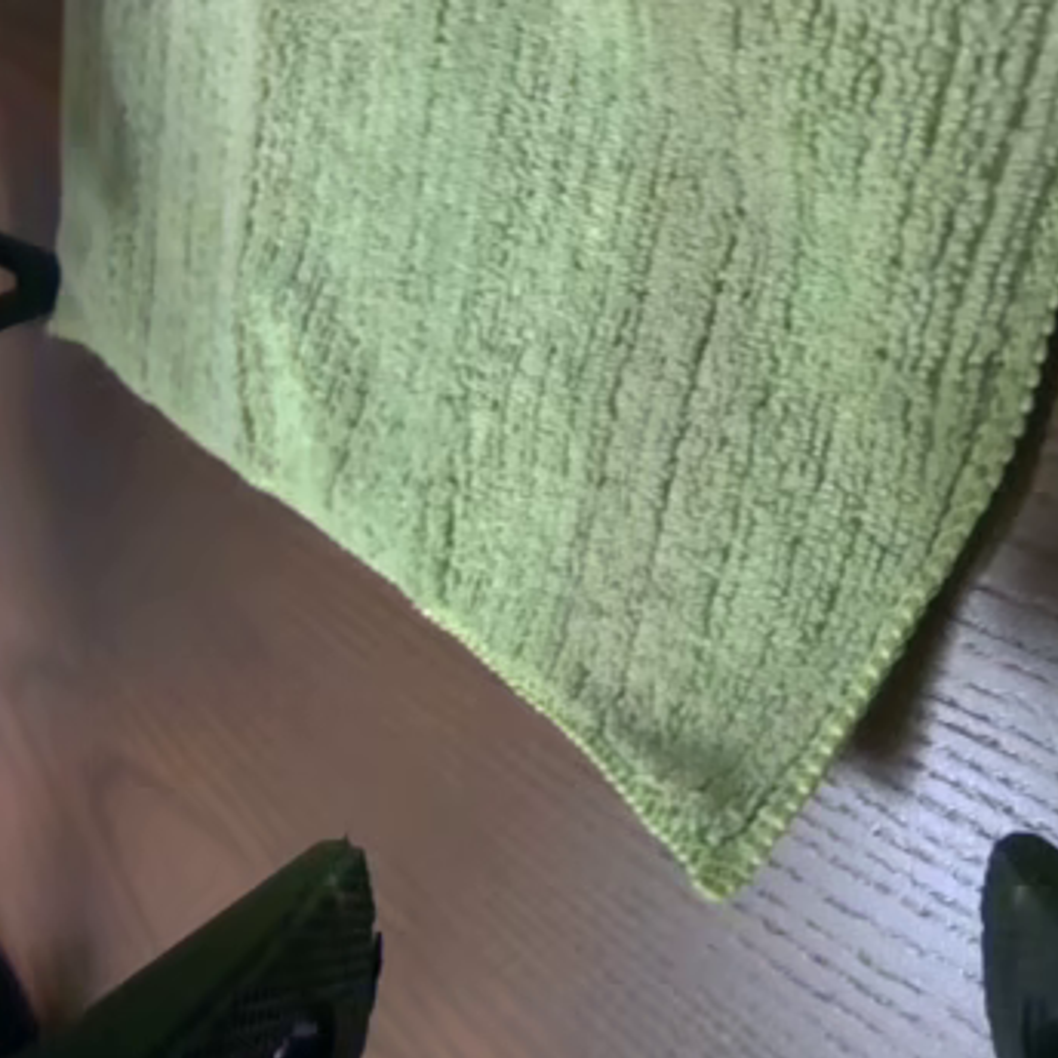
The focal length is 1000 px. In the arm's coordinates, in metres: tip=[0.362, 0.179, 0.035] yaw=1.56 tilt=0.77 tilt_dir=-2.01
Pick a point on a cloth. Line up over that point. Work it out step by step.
Cloth: pixel (573, 275)
Going straight down, the gripper lands at: (909, 780)
Error right in the image: about -0.061 m
Error up in the image: about 0.069 m
Image right, in the arm's axes = (cos(yaw), sin(yaw)) = (cos(1.56), sin(1.56)) = (0.011, 1.000)
Image up, in the arm's axes = (-sin(yaw), cos(yaw)) = (-1.000, 0.011)
Move = error right * image right + error up * image up = -0.061 * (0.011, 1.000) + 0.069 * (-1.000, 0.011) = (-0.070, -0.060) m
New position = tip + move = (0.362, 0.179) + (-0.070, -0.060) = (0.292, 0.119) m
Length of the move = sqrt((-0.070)^2 + (-0.060)^2) = 0.092 m
Lined up before the move (within 0.02 m)? 0.092 >= 0.02, so no
